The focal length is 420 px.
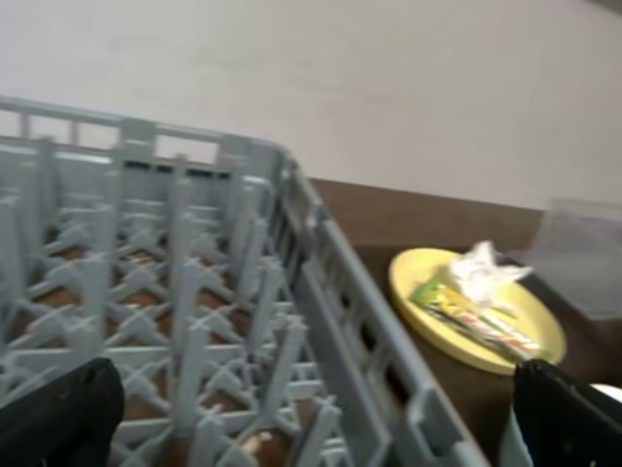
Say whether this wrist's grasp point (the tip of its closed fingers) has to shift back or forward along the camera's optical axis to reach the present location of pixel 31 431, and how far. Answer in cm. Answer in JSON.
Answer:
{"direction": "back", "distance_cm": 2.6}

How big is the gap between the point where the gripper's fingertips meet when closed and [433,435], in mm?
134

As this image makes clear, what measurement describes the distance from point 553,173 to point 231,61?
25.31 inches

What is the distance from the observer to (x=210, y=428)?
166 mm

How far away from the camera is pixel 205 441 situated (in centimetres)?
16.8

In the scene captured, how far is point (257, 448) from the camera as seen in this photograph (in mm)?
247

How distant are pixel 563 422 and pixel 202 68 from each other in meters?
0.550

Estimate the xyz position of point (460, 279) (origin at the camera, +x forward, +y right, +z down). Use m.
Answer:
(0.458, 0.164, 0.050)

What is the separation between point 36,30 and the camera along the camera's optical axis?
467 millimetres

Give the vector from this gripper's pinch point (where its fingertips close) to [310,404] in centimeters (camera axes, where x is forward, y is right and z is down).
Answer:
(19.0, 0.0, 8.2)

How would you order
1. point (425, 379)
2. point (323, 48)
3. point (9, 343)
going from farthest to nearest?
point (323, 48) > point (9, 343) > point (425, 379)

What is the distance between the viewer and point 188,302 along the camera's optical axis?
0.871 ft

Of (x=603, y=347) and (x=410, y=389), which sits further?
(x=603, y=347)

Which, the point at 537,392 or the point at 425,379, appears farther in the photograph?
the point at 425,379

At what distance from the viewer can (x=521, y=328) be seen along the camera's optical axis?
17.46 inches

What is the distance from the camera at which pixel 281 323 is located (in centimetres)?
34.1

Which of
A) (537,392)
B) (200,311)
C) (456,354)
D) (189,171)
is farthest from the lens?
(189,171)

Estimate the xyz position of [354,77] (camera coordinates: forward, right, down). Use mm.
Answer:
(597, 62, -222)

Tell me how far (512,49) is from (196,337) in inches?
25.97

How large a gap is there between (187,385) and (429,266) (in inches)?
13.47

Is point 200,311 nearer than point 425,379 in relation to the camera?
No

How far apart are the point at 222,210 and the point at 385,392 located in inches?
11.48

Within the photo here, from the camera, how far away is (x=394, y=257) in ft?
1.648

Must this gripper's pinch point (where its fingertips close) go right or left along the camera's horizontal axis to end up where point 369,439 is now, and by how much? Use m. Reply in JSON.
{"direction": "right", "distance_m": 0.034}

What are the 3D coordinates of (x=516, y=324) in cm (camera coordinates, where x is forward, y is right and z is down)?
(44.9, 22.1, 9.8)

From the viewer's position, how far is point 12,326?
271mm

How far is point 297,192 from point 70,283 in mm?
199
